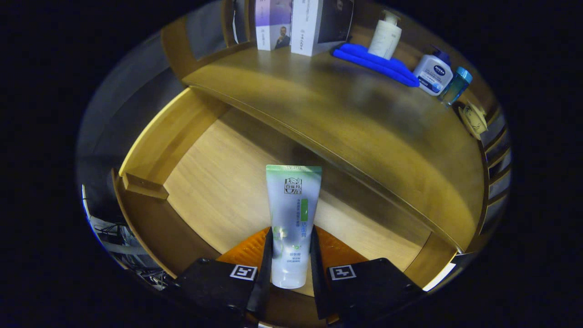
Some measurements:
Query: What is the depth value of pixel (252, 107)?
[a] 18 inches
[b] 9 inches
[c] 37 inches
[d] 4 inches
Result: d
Query: What is the depth value of the open drawer at pixel (218, 182)?
[a] 4 inches
[b] 8 inches
[c] 16 inches
[d] 32 inches
Result: b
Query: What is the depth value of the countertop at pixel (346, 118)?
[a] 19 inches
[b] 40 inches
[c] 9 inches
[d] 4 inches
Result: d
Query: What is the depth value of pixel (338, 187)?
[a] 16 inches
[b] 34 inches
[c] 8 inches
Result: c
Query: What is the depth value of pixel (335, 192)?
[a] 8 inches
[b] 13 inches
[c] 40 inches
[d] 23 inches
Result: a
